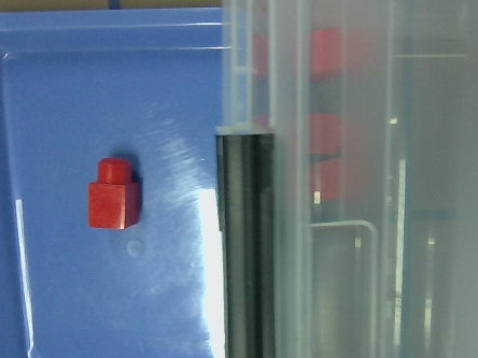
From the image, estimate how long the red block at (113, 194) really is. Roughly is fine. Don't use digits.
two inches

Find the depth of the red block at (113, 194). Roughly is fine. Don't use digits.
sixteen inches

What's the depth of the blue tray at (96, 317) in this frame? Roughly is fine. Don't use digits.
eighteen inches

